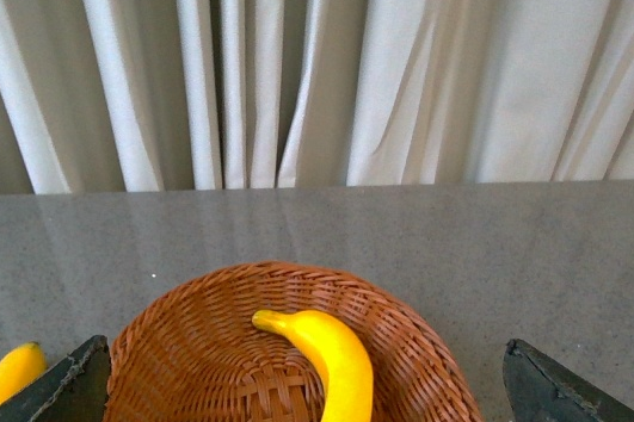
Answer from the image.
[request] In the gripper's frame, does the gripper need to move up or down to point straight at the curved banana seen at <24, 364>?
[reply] down
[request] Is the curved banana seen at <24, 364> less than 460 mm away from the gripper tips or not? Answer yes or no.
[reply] yes
